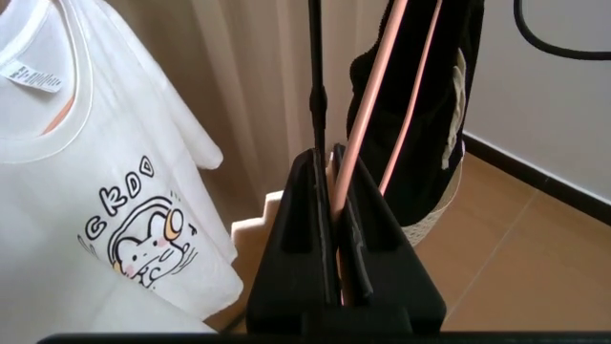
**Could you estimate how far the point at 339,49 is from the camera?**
About 45.0 in.

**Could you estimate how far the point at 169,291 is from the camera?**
About 23.0 in.

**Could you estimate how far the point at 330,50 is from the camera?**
About 43.5 in.

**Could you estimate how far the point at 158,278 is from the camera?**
About 21.3 in.

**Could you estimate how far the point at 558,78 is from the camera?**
About 44.5 in.

